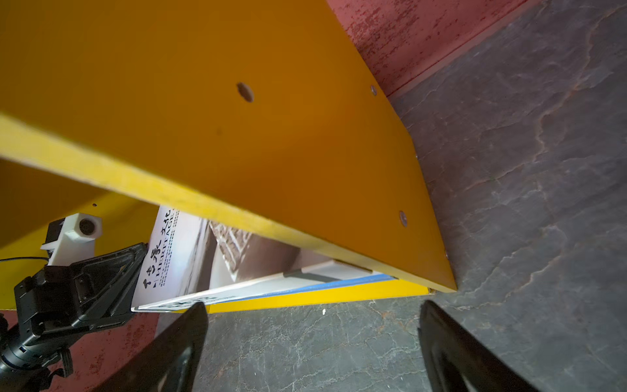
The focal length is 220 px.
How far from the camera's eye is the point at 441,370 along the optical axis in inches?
3.07

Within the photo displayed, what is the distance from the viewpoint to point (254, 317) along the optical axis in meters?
0.421

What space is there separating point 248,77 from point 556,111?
0.324 meters

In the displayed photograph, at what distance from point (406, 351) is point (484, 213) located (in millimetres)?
167

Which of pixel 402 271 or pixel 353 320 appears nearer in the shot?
pixel 402 271

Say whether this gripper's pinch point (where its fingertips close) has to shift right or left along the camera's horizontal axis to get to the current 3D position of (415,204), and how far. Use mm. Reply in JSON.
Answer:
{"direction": "right", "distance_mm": 99}

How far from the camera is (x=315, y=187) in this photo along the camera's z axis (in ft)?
0.273

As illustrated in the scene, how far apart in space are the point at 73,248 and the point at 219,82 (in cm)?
36.1

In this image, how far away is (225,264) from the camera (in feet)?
0.512

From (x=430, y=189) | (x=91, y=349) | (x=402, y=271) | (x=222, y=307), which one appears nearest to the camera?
(x=402, y=271)

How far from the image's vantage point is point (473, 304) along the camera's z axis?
223 millimetres

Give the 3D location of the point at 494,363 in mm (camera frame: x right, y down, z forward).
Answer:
(53, 45, 62)

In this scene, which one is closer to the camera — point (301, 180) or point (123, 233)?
point (301, 180)

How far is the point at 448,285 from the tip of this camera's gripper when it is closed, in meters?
0.174

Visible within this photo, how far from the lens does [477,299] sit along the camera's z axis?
0.728ft

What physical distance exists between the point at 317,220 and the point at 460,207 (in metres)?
0.252

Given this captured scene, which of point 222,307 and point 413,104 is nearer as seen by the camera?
point 413,104

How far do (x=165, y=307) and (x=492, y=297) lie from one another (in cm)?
33.0

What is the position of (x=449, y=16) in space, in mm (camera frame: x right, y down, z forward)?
(200, -233, 314)

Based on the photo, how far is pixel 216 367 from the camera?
442 millimetres

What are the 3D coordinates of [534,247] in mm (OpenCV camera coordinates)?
(213, 49, 208)

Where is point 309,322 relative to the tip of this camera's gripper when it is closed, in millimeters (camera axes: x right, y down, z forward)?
(-1, 137, 244)

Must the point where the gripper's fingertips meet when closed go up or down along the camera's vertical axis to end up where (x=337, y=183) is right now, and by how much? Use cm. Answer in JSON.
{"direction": "up", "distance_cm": 5.4}

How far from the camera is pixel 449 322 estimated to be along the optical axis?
7.9 centimetres

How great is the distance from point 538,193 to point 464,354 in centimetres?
24.0

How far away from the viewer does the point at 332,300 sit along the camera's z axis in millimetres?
322

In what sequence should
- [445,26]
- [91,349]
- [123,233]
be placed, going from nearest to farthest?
[445,26]
[123,233]
[91,349]
